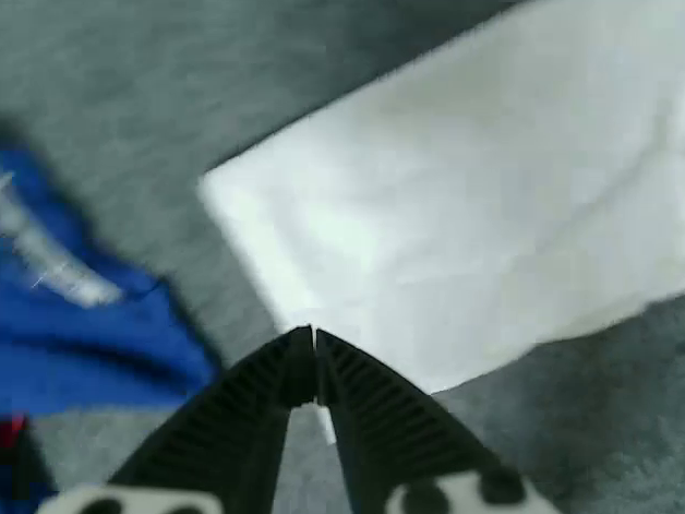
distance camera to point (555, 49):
21.2 cm
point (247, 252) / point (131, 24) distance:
11.5 cm
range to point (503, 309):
23.8 cm
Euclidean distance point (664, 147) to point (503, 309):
9.9 cm
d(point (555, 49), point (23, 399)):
29.9 cm
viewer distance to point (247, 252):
24.1 cm
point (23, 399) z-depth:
24.5 cm
